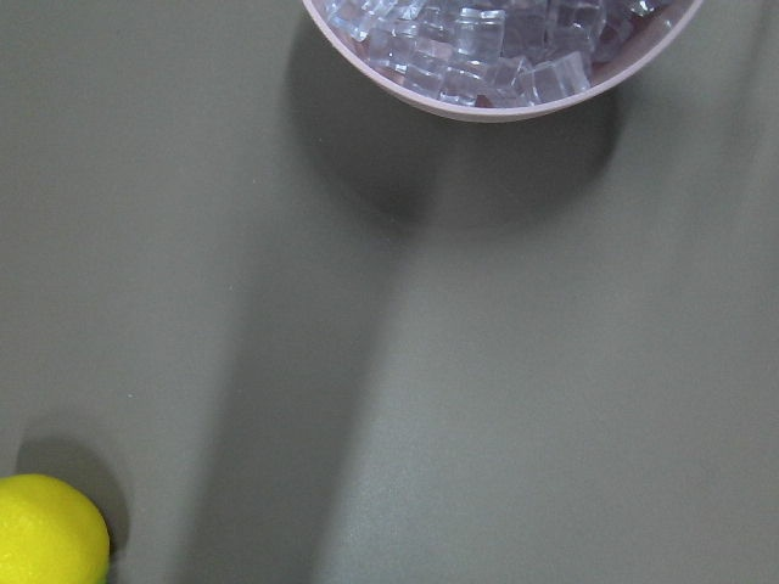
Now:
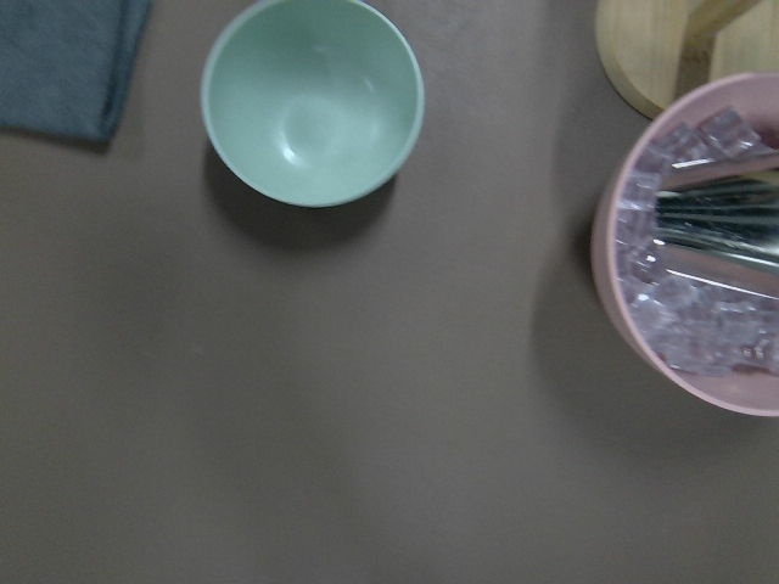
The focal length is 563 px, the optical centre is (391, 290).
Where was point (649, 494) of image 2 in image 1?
[399, 276]
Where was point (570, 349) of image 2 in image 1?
[331, 91]
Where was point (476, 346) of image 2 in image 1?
[224, 72]
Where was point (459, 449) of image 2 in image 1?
[188, 186]
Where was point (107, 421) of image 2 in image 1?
out of view
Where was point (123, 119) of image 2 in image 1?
out of view
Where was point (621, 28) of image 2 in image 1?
out of view
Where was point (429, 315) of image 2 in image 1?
[176, 30]
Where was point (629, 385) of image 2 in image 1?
[396, 143]
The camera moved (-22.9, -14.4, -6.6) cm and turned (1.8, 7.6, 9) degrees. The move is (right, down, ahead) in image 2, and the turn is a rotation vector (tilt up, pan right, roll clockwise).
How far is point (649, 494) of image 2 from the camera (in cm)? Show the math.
In image 1: (399, 276)
Lens distortion: small
Corrected for the turn = (399, 276) rotated by (-1.8, -7.6, -9) degrees = (323, 298)
Parallax in x = 323 − 649 = -326 px
Pixels from centre = 323 − 391 = -68 px
Depth = (focal length × move right − pixels from centre × move ahead) ÷ parallax = (563 × (-22.9) − (-68) × (-6.6)) ÷ (-326) = (-12892.7 − 448.8) ÷ (-326) = -13341.5 ÷ (-326) = 40.9 cm
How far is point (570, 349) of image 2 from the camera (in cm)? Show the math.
In image 1: (331, 91)
Lens distortion: small
Corrected for the turn = (331, 91) rotated by (-1.8, -7.6, -9) degrees = (225, 123)
Parallax in x = 225 − 570 = -345 px
Pixels from centre = 225 − 391 = -166 px
Depth = (focal length × move right − pixels from centre × move ahead) ÷ parallax = (563 × (-22.9) − (-166) × (-6.6)) ÷ (-345) = (-12892.7 − 1095.6) ÷ (-345) = -13988.3 ÷ (-345) = 40.5 cm
